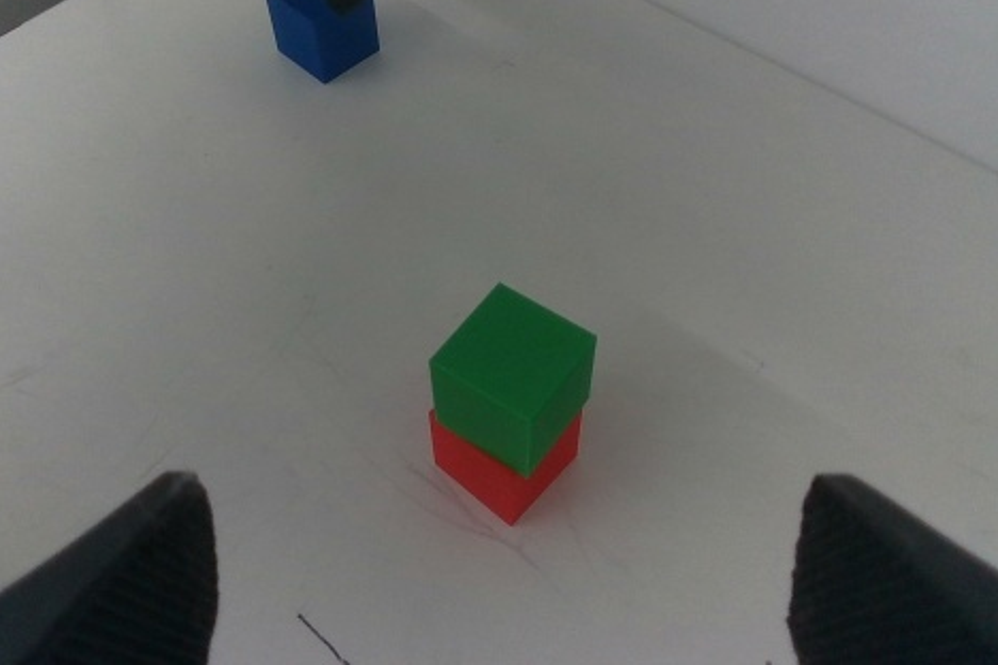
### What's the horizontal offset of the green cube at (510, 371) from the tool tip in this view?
It comes to 14 millimetres right.

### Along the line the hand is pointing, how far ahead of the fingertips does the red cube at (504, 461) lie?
265 millimetres forward.

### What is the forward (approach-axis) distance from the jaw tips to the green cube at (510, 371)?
The green cube at (510, 371) is 246 millimetres ahead.

